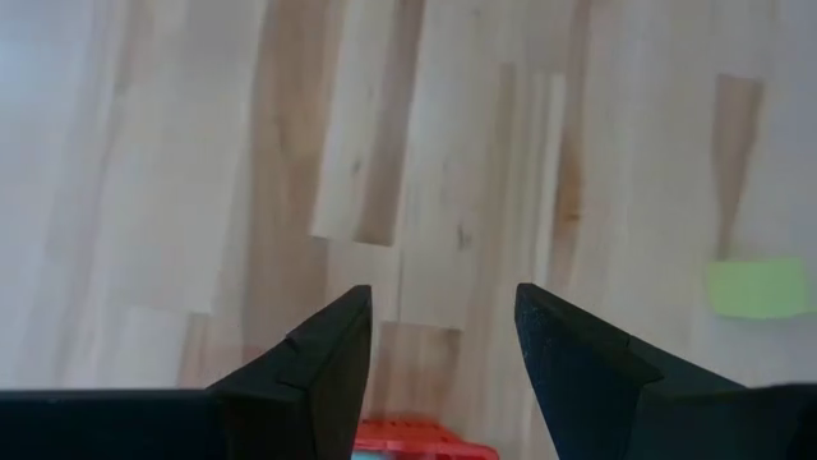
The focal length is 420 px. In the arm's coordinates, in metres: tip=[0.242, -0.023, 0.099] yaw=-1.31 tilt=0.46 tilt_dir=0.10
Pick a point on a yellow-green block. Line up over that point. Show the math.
Yellow-green block: at (758, 288)
Spot straight below the gripper: (413, 291)
Gap right in the image ≈ 0.174 m
Gap up in the image ≈ 0.002 m
Image right, in the arm's axes = (cos(yaw), sin(yaw)) = (cos(-1.31), sin(-1.31)) = (0.258, -0.966)
Image up, in the arm's axes = (-sin(yaw), cos(yaw)) = (0.966, 0.258)
Move = gap right × image right + gap up × image up = 0.174 × (0.258, -0.966) + 0.002 × (0.966, 0.258) = (0.047, -0.168) m
Goal = tip + move = (0.242, -0.023) + (0.047, -0.168) = (0.289, -0.191) m
Length of the move = √(0.047² + (-0.168)²) = 0.174 m
Already lined up (within 0.02 m)? 0.174 ≥ 0.02, so no
